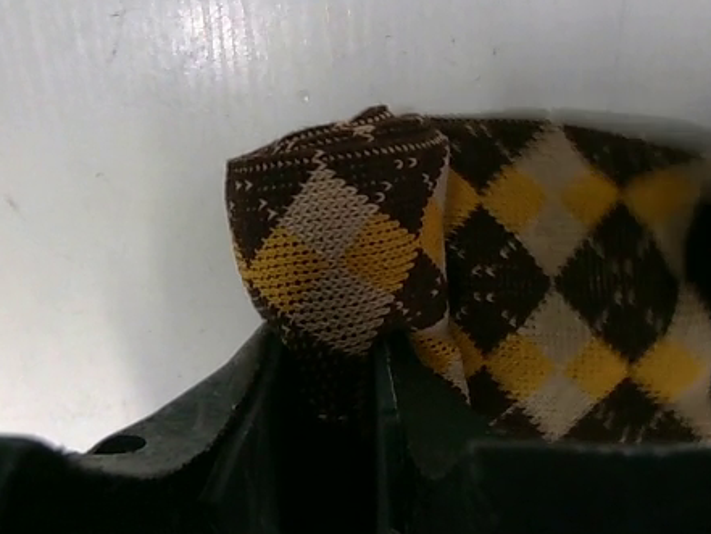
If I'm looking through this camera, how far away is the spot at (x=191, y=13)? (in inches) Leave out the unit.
5.7
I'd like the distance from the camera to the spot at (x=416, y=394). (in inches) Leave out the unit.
3.6
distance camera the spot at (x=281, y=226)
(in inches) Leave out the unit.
4.6
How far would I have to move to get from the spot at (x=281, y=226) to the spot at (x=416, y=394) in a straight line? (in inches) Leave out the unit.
1.6
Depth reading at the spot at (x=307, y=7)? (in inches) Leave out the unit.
5.6
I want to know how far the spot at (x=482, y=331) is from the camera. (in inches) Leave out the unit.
5.4
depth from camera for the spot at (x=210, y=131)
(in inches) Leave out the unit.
6.0
